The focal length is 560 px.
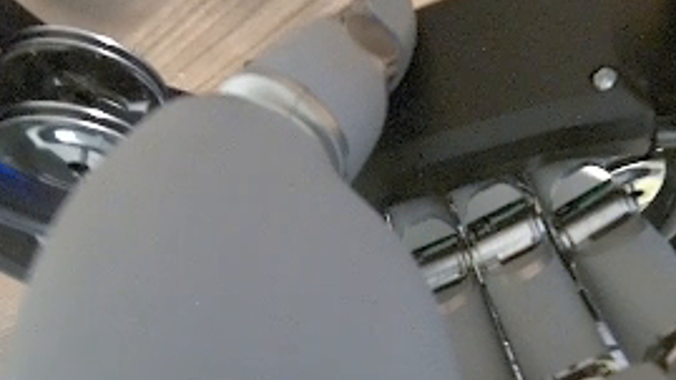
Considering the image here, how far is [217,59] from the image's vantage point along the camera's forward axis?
255mm

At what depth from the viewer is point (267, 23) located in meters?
0.24

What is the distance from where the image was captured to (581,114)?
0.353ft

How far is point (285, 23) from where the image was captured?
23.9 cm

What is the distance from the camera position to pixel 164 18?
227mm
